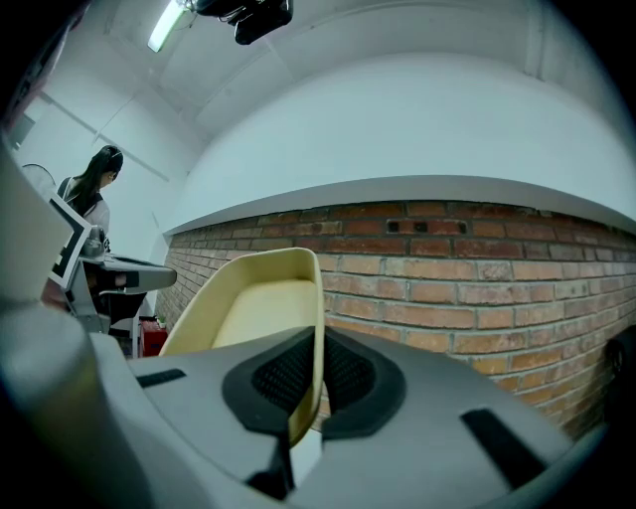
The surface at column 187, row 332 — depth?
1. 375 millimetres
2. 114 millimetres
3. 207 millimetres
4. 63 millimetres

2

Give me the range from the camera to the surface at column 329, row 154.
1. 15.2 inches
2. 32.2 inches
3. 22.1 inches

1

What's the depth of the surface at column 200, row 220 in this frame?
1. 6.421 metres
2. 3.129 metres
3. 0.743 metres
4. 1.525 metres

3

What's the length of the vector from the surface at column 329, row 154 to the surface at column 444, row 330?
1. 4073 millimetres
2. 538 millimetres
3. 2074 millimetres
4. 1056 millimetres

2

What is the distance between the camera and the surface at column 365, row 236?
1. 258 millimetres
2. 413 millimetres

2

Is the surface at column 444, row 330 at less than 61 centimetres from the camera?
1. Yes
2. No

1

